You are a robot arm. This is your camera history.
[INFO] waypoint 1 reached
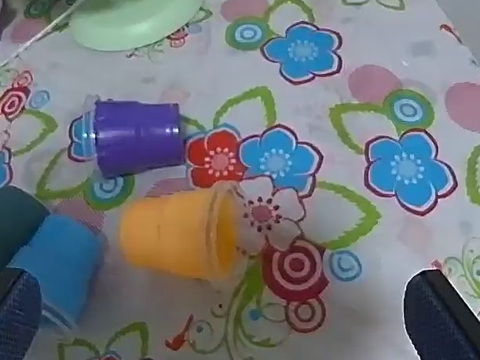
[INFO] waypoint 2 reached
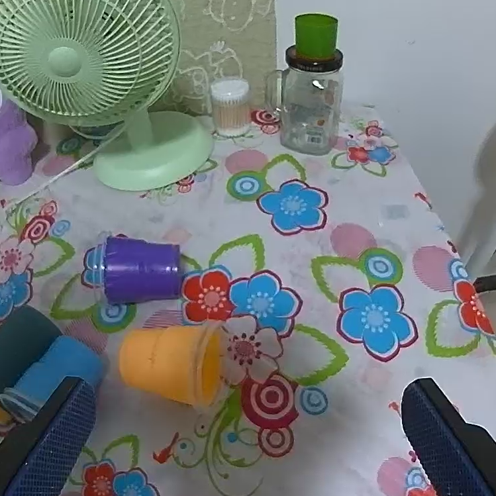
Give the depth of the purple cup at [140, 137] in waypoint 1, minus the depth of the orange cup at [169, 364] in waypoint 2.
92mm
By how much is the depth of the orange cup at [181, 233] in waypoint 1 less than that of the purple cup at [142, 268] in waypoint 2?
49mm
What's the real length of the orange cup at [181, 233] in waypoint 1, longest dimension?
89mm
